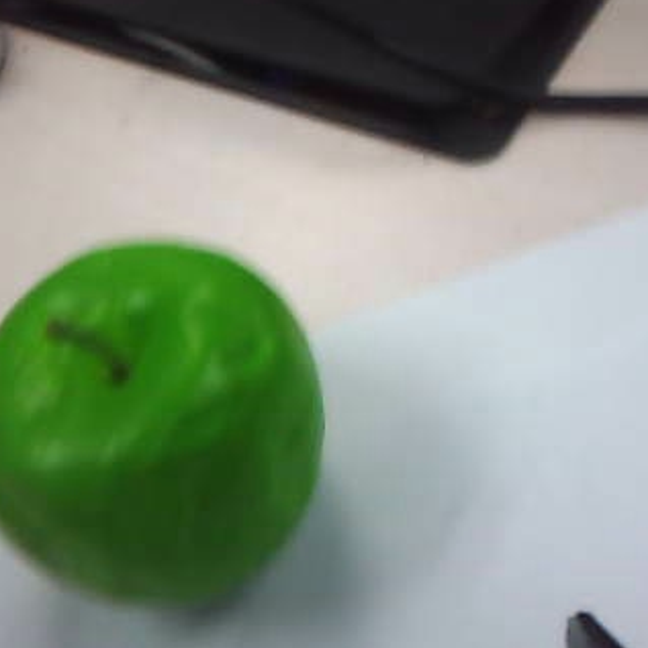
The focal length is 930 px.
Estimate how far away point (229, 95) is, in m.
0.350
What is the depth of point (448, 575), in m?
0.219
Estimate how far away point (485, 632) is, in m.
0.209
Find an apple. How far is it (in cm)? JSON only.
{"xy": [142, 430], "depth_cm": 18.2}
